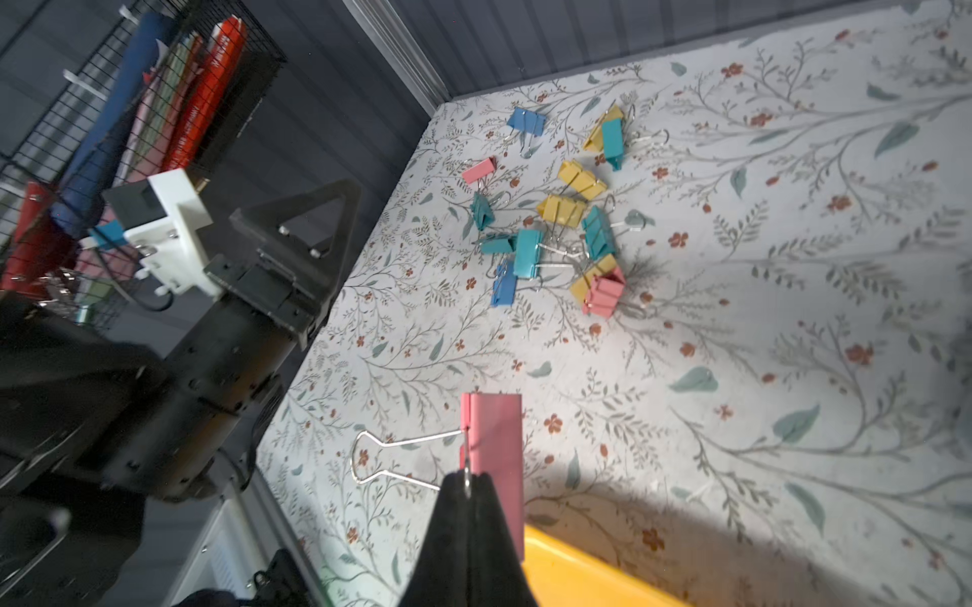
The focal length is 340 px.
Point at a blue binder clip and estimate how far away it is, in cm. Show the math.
Position in the image: (504, 285)
Edges: (501, 305), (509, 259)
Size in the image = √((509 - 501)² + (305 - 259)²) = 47 px
True size ≈ 5.2 cm
Distance = focal length × true size / size in the image = 340 × 5.2 / 47 = 37.6 cm
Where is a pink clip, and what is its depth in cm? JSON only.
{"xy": [474, 173], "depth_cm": 52.0}
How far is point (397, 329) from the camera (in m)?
0.50
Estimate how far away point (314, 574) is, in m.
0.41
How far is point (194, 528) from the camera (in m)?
0.57
